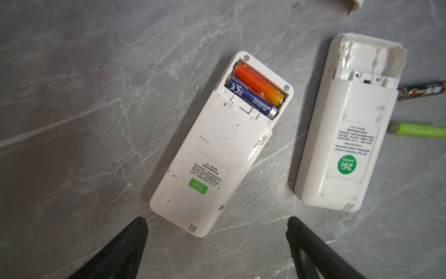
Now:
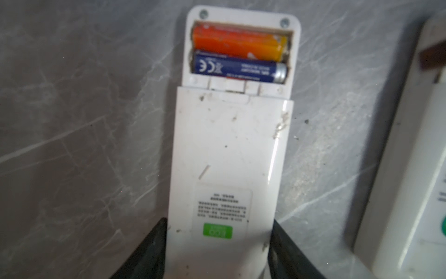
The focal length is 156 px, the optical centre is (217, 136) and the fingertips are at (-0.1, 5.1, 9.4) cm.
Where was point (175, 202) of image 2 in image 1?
[179, 157]
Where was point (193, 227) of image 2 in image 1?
[184, 177]
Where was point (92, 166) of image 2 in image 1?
[110, 135]
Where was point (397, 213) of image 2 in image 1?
[314, 160]
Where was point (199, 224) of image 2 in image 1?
[188, 177]
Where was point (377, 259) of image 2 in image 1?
[304, 191]
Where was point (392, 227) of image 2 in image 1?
[311, 169]
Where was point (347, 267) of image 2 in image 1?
[291, 203]
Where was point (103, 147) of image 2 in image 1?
[119, 121]
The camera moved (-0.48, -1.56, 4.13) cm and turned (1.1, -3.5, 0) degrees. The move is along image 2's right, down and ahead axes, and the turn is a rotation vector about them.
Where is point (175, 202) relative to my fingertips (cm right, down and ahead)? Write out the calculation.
Same point in image 1: (179, 157)
Lens distortion: small
With the camera's turn undone = (179, 157) rotated by (-1.1, 3.5, 0) degrees = (189, 160)
Disparity in y = 160 − 202 = -42 px
Pixels from centre = 160 − 136 = 24 px
Depth = (focal length × move down − pixels from centre × move ahead) / disparity = (156 × (-1.56) − 24 × 4.13) / (-42) = (-243.36 − 99.12) / (-42) = -342.48 / (-42) = 8.2 cm
Right of the camera ≈ -2.2 cm
Down from the camera ≈ 3.2 cm
Offset = (right, down, depth) − fingertips = (-2.2, 3.2, 8.2) − (-0.1, 5.1, 9.4) = (-2.1, -1.9, -1.2) cm
Would the fingertips close on that exact spot? no
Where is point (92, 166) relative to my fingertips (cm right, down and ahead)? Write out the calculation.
Same point in image 1: (110, 135)
Lens distortion: small
With the camera's turn undone = (110, 135) rotated by (-1.1, 3.5, 0) degrees = (123, 138)
Disparity in x = 123 − 92 = 31 px
Pixels from centre = 123 − 217 = -94 px
Depth = (focal length × move right − pixels from centre × move ahead) / disparity = (156 × (-0.48) − (-94) × 4.13) / 31 = (-74.88 − (-388.22)) / 31 = 313.34 / 31 = 10.1 cm
Right of the camera = (x − centre x) × depth / focal length = (92 − 217) × 10.1 / 156 = -8.1 cm
Down from the camera = (y − centre y) × depth / focal length = (166 − 136) × 10.1 / 156 = 1.9 cm
Offset = (right, down, depth) − fingertips = (-8.1, 1.9, 10.1) − (-0.1, 5.1, 9.4) = (-8.0, -3.2, 0.7) cm
Would the fingertips close on that exact spot? no
